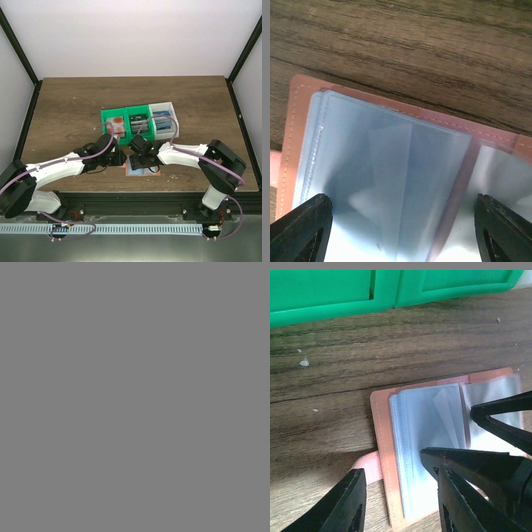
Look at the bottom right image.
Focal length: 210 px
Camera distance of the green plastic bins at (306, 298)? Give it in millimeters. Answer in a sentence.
From the lens, the green plastic bins at (306, 298) is about 101 millimeters away.
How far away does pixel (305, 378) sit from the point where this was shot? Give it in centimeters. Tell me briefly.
The z-distance from the camera to pixel (305, 378) is 13.3 centimeters.
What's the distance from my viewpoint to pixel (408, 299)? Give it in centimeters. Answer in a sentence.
In this image, the depth of pixel (408, 299) is roughly 13.0 centimeters.
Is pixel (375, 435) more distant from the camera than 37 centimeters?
no
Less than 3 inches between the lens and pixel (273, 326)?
no
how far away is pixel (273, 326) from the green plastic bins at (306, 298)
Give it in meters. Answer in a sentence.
In the real scene, the green plastic bins at (306, 298) and pixel (273, 326) are separated by 0.021 meters, point to point.
